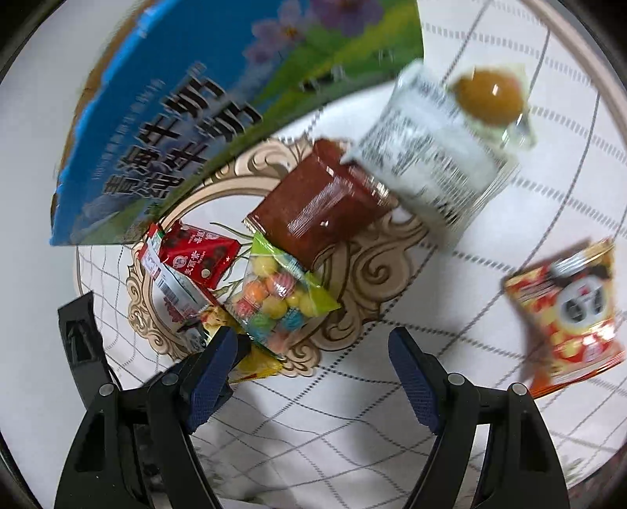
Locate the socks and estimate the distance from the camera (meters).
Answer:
no socks in view
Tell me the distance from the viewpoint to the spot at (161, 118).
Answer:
approximately 0.092 m
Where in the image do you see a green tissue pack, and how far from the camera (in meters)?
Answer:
not visible
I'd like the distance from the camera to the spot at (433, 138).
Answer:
approximately 0.115 m
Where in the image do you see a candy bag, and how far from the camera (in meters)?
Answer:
(274, 297), 0.161 m
